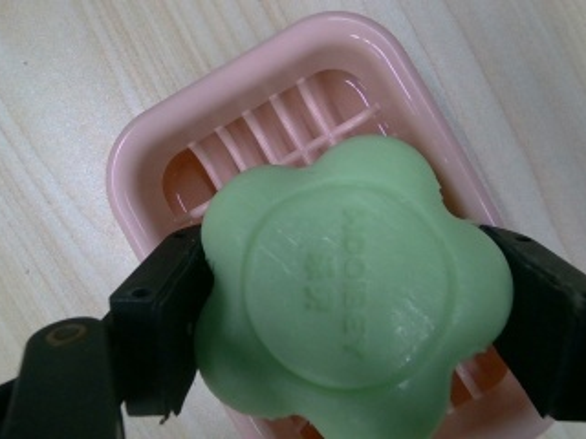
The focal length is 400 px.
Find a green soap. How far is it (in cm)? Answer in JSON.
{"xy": [361, 297], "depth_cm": 6.7}
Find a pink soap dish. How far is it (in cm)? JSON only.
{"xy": [326, 86], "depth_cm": 10.9}
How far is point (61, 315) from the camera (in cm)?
13.9
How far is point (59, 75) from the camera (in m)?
0.135
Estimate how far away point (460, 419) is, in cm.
10.8
